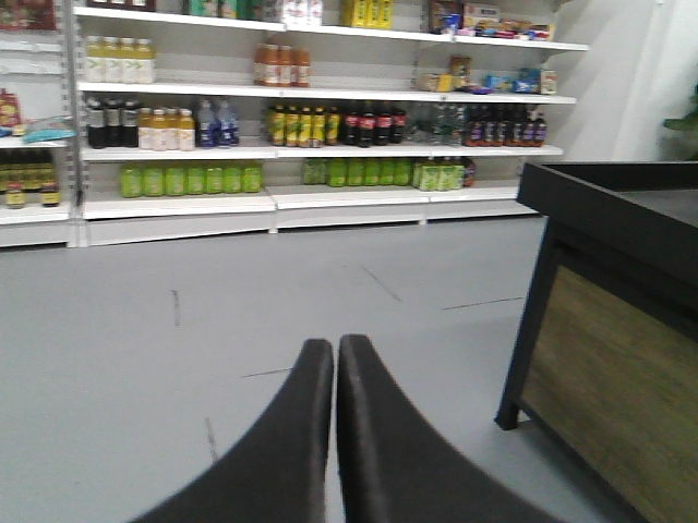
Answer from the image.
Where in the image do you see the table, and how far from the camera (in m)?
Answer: (611, 208), 1.07 meters
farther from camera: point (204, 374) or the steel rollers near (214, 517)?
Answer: steel rollers not found
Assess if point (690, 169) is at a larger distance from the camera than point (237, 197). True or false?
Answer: false
